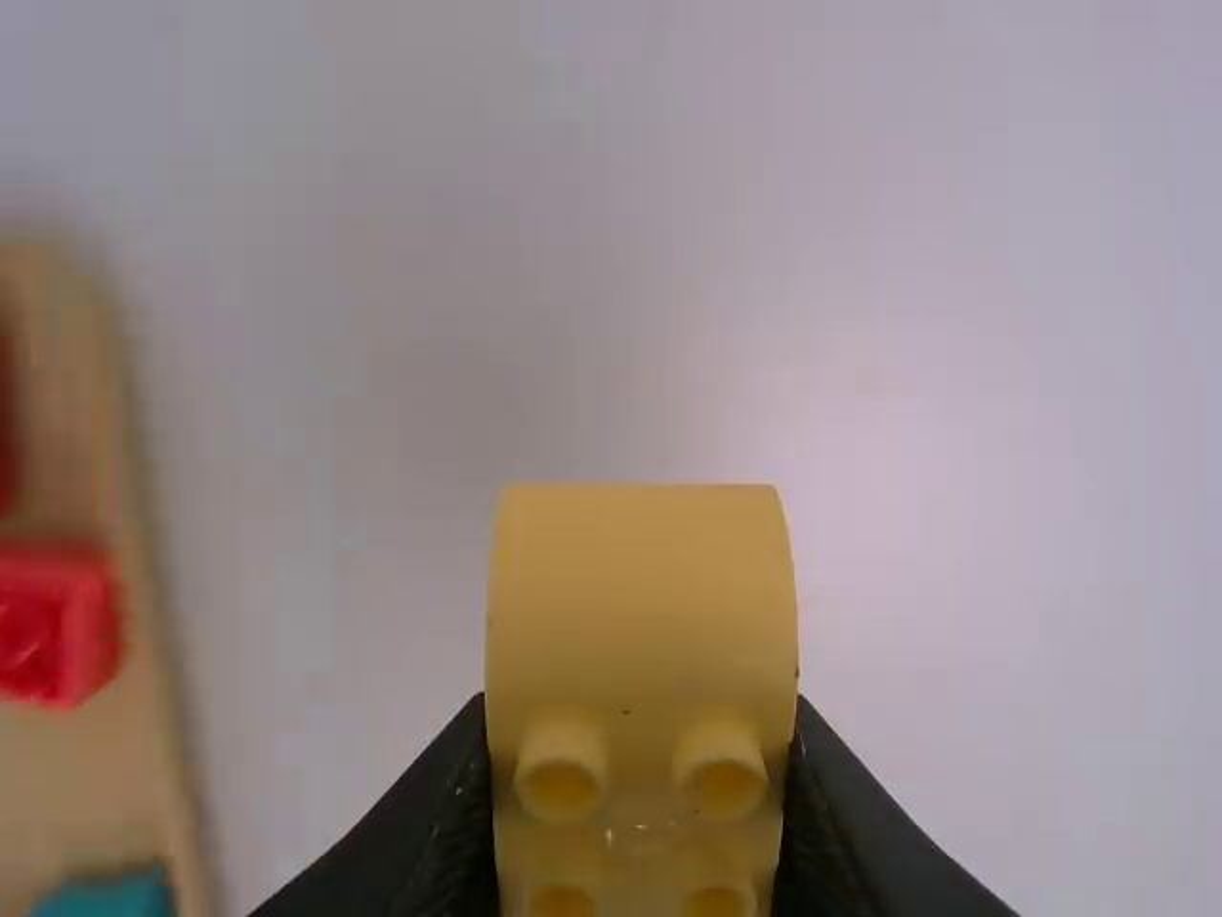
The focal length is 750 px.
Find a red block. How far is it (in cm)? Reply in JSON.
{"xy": [77, 619], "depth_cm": 16.9}
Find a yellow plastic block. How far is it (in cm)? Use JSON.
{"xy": [638, 591], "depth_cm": 7.3}
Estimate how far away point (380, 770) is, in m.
0.203
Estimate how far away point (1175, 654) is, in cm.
19.8
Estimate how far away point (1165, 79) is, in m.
0.170
